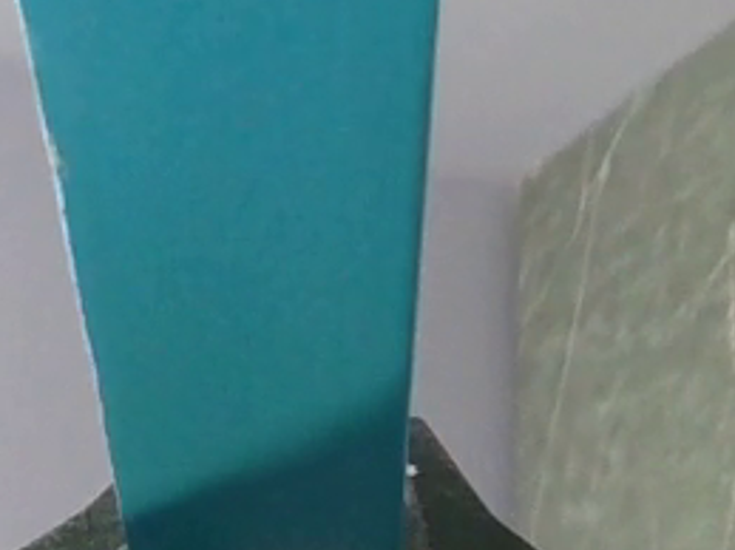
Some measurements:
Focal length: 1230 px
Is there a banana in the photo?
No, there is no banana in the photo.
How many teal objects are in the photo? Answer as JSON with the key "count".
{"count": 1}
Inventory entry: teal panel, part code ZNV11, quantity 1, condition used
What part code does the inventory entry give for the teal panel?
The part code for the teal panel is ZNV11.
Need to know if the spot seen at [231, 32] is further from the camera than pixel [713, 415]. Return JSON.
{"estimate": false}
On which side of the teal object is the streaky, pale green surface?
To its right
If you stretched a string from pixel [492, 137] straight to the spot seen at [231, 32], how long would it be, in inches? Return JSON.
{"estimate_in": 38.3}
